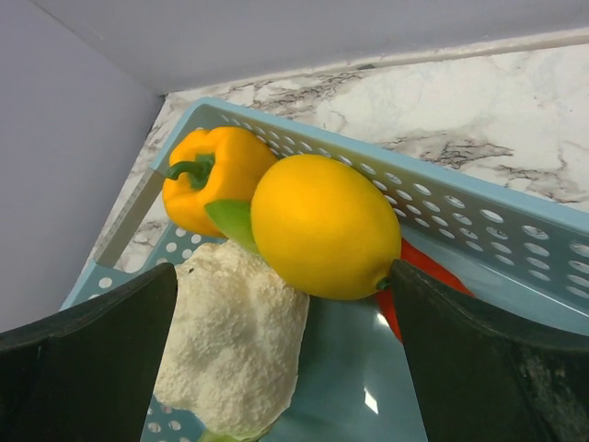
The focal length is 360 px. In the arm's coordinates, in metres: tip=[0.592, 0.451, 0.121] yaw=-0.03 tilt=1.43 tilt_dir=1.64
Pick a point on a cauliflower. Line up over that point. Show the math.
Cauliflower: at (230, 359)
Spot straight below the gripper: (293, 276)
Gap right in the picture ≈ -0.043 m
Gap up in the picture ≈ -0.028 m
Picture right, in the arm's axes = (cos(yaw), sin(yaw)) = (cos(-0.03), sin(-0.03)) = (1.000, -0.030)
Picture up, in the arm's axes = (-sin(yaw), cos(yaw)) = (0.030, 1.000)
Move = gap right × picture right + gap up × picture up = -0.043 × (1.000, -0.030) + (-0.028) × (0.030, 1.000) = (-0.044, -0.027) m
Goal = tip + move = (0.592, 0.451) + (-0.044, -0.027) = (0.548, 0.424) m
Distance to move = √((-0.044)² + (-0.027)²) = 0.052 m
Lined up before moving (within 0.02 m)? 0.052 ≥ 0.02, so no
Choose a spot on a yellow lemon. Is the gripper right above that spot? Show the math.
Yellow lemon: at (326, 229)
Spot straight below the gripper: (293, 276)
Gap right in the picture ≈ 0.024 m
Gap up in the picture ≈ 0.010 m
Picture right, in the arm's axes = (cos(yaw), sin(yaw)) = (cos(-0.03), sin(-0.03)) = (1.000, -0.030)
Picture up, in the arm's axes = (-sin(yaw), cos(yaw)) = (0.030, 1.000)
Move = gap right × picture right + gap up × picture up = 0.024 × (1.000, -0.030) + 0.010 × (0.030, 1.000) = (0.024, 0.009) m
Goal = tip + move = (0.592, 0.451) + (0.024, 0.009) = (0.616, 0.460) m
Distance to move = √(0.024² + 0.009²) = 0.026 m
Lined up (within 0.02 m)? 0.026 ≥ 0.02, so no
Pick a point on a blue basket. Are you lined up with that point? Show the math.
Blue basket: at (516, 246)
Spot straight below the gripper: (293, 276)
Gap right in the picture ≈ 0.084 m
Gap up in the picture ≈ 0.004 m
Picture right, in the arm's axes = (cos(yaw), sin(yaw)) = (cos(-0.03), sin(-0.03)) = (1.000, -0.030)
Picture up, in the arm's axes = (-sin(yaw), cos(yaw)) = (0.030, 1.000)
Move = gap right × picture right + gap up × picture up = 0.084 × (1.000, -0.030) + 0.004 × (0.030, 1.000) = (0.084, 0.001) m
Goal = tip + move = (0.592, 0.451) + (0.084, 0.001) = (0.676, 0.452) m
Distance to move = √(0.084² + 0.001²) = 0.084 m
Lined up (within 0.02 m)? 0.084 ≥ 0.02, so no
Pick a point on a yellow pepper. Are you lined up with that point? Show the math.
Yellow pepper: at (219, 163)
Spot straight below the gripper: (293, 276)
Gap right in the picture ≈ -0.052 m
Gap up in the picture ≈ 0.084 m
Picture right, in the arm's axes = (cos(yaw), sin(yaw)) = (cos(-0.03), sin(-0.03)) = (1.000, -0.030)
Picture up, in the arm's axes = (-sin(yaw), cos(yaw)) = (0.030, 1.000)
Move = gap right × picture right + gap up × picture up = -0.052 × (1.000, -0.030) + 0.084 × (0.030, 1.000) = (-0.049, 0.086) m
Goal = tip + move = (0.592, 0.451) + (-0.049, 0.086) = (0.543, 0.537) m
Distance to move = √((-0.049)² + 0.086²) = 0.099 m
Lined up (within 0.02 m)? 0.099 ≥ 0.02, so no
